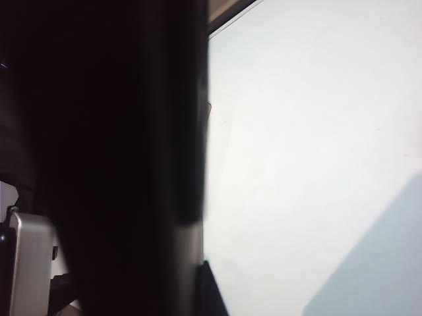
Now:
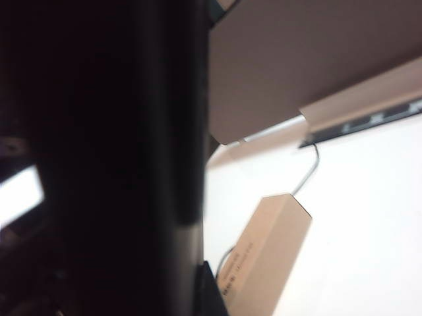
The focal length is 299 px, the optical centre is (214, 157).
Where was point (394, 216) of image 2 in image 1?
[281, 75]
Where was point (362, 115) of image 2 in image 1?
out of view
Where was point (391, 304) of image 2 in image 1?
[282, 153]
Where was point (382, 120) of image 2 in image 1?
out of view
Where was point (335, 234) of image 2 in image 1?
[234, 111]
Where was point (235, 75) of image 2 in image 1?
out of view
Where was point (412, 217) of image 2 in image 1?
[296, 70]
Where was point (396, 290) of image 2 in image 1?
[286, 140]
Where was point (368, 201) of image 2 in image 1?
[259, 70]
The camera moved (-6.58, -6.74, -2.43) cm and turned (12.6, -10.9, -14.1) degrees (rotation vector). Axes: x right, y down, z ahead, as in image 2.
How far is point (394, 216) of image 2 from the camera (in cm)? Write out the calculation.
Same point in image 1: (281, 75)
Lens distortion: small
Without the rotation = (281, 75) rotated by (-12.6, 10.9, 14.1) degrees = (352, 166)
Parallax in y = 166 − 216 = -50 px
Pixels from centre = 166 − 157 = 9 px
Depth = (focal length × move down − pixels from centre × move ahead) / parallax = (299 × (-6.74) − 9 × (-2.43)) / (-50) = (-2015.26 − (-21.87)) / (-50) = -1993.39 / (-50) = 39.9 cm
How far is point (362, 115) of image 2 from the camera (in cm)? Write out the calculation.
Same point in image 1: out of view, so can't triangulate
Depth ≈ 65.1 cm
